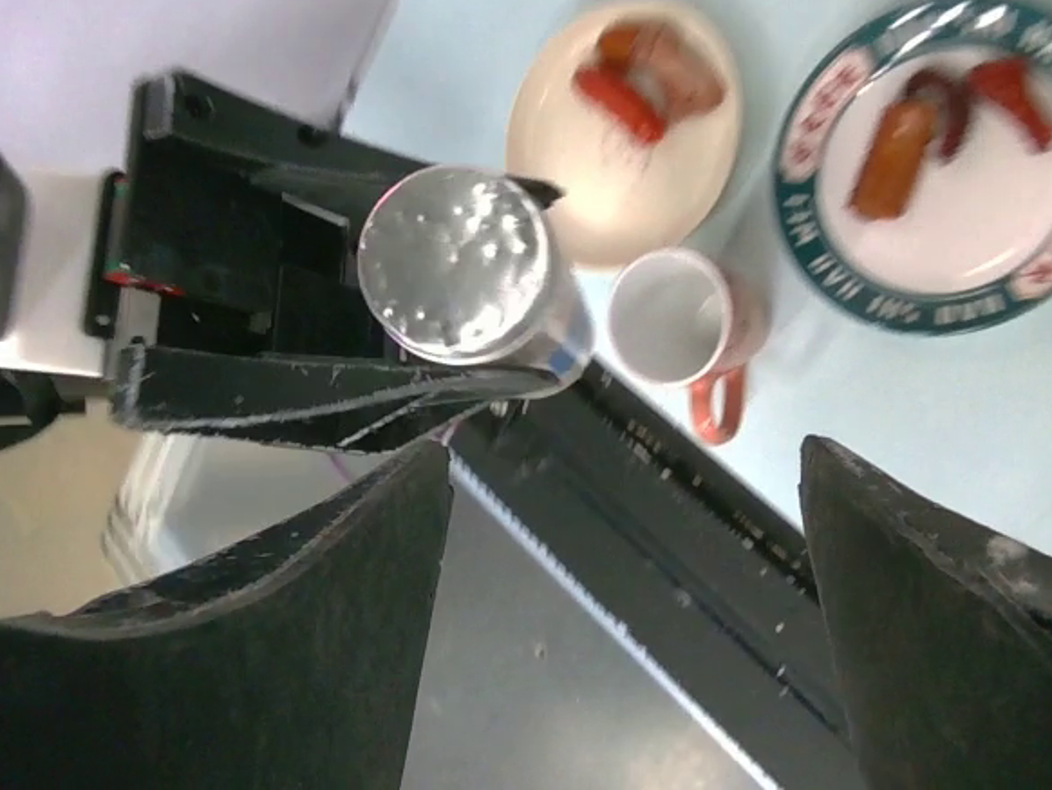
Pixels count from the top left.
Determine whether the pink mug located at (685, 315) is narrower than 10 cm.
a: No
b: Yes
b
Determine whether the silver-lidded shaker located at (469, 284) is narrower than 7.7 cm.
a: No
b: Yes
b
Quick one: the plate located at (948, 270) or the silver-lidded shaker located at (469, 284), which is farther out from the camera?
a: the plate
b: the silver-lidded shaker
a
How far back from the lens is the pink mug located at (685, 315)?
a: 49.3 cm
b: 29.7 cm
a
Could you work out the distance between the plate located at (948, 270) and the silver-lidded shaker located at (469, 284)?
a: 15.8 cm
b: 34.4 cm
b
